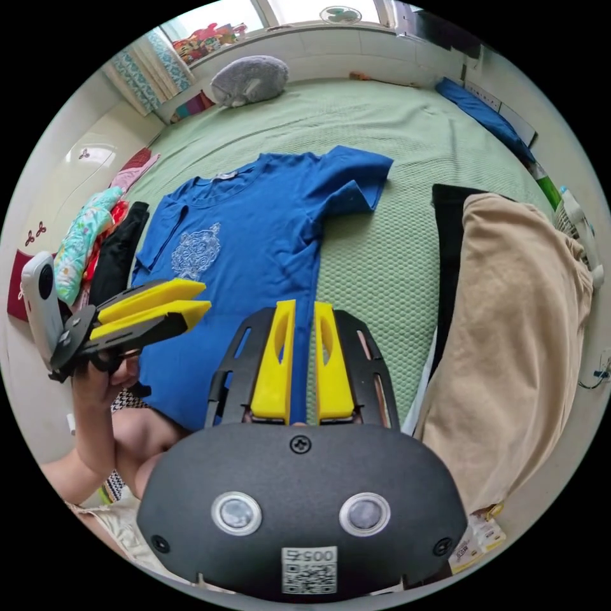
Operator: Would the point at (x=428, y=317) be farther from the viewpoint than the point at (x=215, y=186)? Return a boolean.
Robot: False
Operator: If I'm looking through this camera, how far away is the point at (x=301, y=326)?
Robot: 8.3 inches.
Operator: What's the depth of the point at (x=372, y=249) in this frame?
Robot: I'd estimate 8.4 inches.
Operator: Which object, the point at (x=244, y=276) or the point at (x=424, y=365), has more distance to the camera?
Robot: The point at (x=244, y=276) is farther.
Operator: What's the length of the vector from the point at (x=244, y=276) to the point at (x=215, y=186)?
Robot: 9.9 inches or so.
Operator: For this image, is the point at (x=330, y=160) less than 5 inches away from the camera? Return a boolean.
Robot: False
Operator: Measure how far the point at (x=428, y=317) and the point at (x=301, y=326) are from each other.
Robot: My estimate is 6.2 inches.
